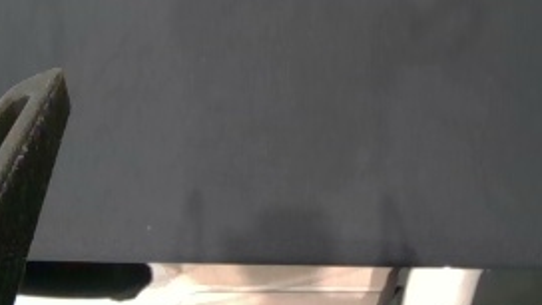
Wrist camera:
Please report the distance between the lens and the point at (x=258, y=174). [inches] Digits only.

14.2

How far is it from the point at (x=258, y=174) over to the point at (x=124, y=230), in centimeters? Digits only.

8.1

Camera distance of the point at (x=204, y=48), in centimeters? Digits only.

36.3

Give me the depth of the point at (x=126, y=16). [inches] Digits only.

14.3

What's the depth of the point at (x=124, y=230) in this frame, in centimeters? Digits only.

36.2

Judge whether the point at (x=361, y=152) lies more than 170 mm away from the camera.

Yes.

